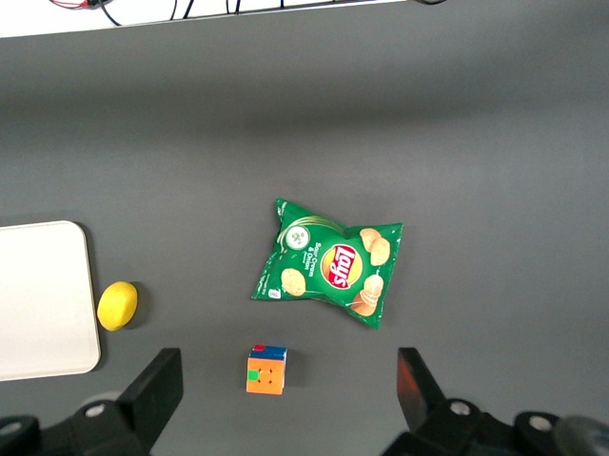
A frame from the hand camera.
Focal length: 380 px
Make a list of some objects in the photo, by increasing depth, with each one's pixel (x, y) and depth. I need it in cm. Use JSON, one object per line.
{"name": "green chip bag", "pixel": [313, 256], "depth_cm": 55.0}
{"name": "orange puzzle cube", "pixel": [265, 364], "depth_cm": 56.4}
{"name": "yellow lemon", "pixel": [117, 306], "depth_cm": 58.6}

